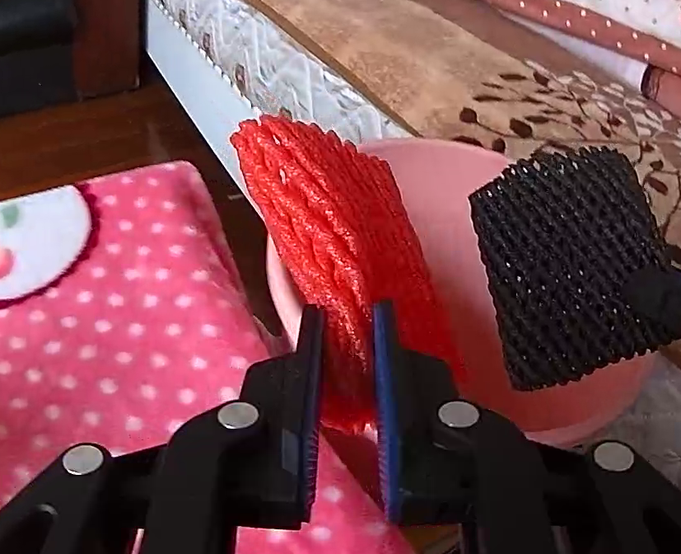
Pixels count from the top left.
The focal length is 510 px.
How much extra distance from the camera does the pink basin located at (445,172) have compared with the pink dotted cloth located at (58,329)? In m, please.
roughly 0.119 m
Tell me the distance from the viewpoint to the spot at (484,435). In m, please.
roughly 0.077 m
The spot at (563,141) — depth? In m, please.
roughly 0.403 m
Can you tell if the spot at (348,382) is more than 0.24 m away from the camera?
no
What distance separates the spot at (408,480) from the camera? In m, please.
roughly 0.072 m
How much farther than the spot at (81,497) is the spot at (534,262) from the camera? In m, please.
roughly 0.131 m
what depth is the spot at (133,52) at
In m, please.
roughly 1.151 m
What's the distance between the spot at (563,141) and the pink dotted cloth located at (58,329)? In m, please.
roughly 0.407 m
